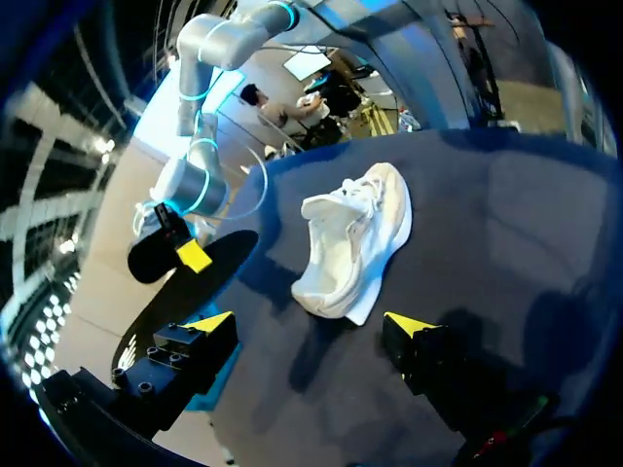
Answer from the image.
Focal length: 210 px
Operator: Check which of the spot at pixel [339, 141] and the spot at pixel [359, 219] is farther from the camera.
Robot: The spot at pixel [339, 141]
Operator: Does the spot at pixel [400, 127] or the spot at pixel [449, 293] sit farther from the camera?
Robot: The spot at pixel [400, 127]
Operator: How far does the spot at pixel [420, 202] lie from the point of view of this shot?
Robot: ~32.0 centimetres
Operator: Would you say the spot at pixel [278, 347] sits under 20 centimetres away from the camera? True or false?
Robot: False
